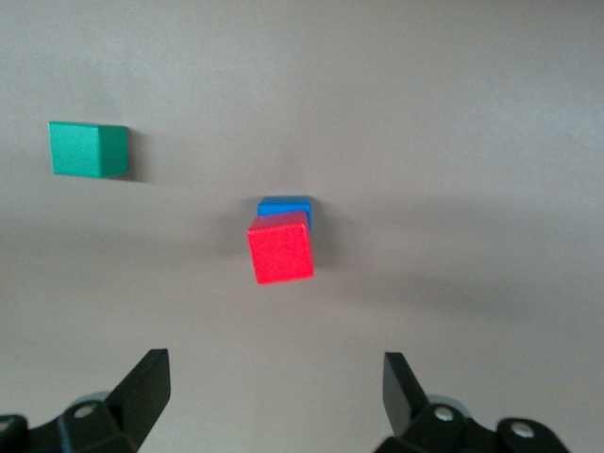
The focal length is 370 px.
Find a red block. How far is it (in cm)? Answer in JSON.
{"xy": [277, 236], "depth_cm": 30.3}
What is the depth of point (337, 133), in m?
0.371
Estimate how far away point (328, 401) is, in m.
0.454
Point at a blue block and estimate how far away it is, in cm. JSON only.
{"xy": [274, 205], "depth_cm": 34.5}
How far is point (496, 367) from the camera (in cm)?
43.0
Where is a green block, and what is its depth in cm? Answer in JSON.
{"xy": [85, 150], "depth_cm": 33.6}
